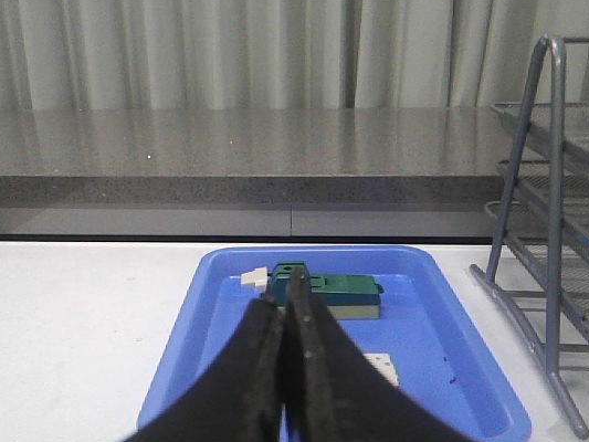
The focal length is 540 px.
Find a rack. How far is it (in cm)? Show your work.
Position in the image: (559, 225)
Opposite edges: (553, 35), (553, 390)
Span in pixels = 390 - 35 = 355 px
True span ≈ 27.3 cm
Depth = focal length * true span / span in pixels = 540 * 27.3 / 355 = 41.5 cm
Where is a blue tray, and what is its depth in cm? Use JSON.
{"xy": [449, 370], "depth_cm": 45.9}
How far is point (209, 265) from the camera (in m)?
0.61
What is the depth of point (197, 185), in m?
0.70
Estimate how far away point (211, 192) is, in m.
0.70
